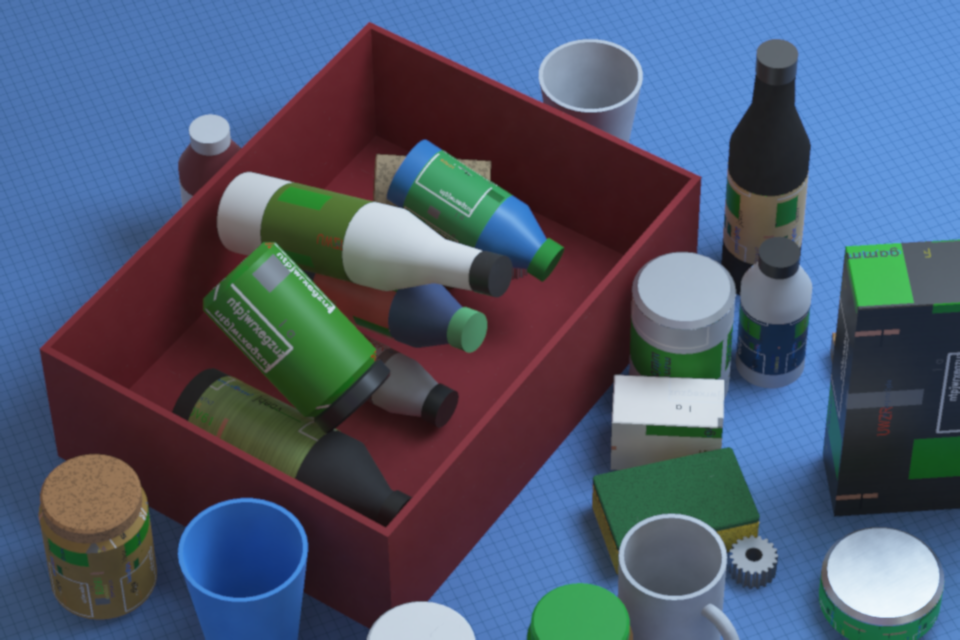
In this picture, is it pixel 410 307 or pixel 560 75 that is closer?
pixel 410 307

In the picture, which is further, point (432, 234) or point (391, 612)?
point (432, 234)

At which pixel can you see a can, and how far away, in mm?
(682, 319), 2288 mm

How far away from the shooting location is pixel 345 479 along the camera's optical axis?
2.244 m

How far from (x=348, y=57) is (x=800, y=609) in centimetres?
55.9

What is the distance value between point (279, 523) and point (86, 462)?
0.144 meters

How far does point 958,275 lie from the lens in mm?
2158

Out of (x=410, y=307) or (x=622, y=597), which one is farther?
(x=410, y=307)

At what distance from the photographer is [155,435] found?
2246 mm

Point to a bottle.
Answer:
[774,316]

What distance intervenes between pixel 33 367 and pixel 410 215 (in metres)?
0.326

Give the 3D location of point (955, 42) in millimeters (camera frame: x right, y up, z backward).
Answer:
(388, 227, -2630)

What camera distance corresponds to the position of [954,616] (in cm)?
224.9

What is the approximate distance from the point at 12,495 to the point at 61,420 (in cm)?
6.8

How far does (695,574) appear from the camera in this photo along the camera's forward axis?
220.5 cm

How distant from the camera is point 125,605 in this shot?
2.244m

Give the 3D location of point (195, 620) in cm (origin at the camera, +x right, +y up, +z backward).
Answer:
(-19.9, -21.0, -225.4)

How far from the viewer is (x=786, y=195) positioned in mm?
2363

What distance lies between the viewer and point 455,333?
2300mm
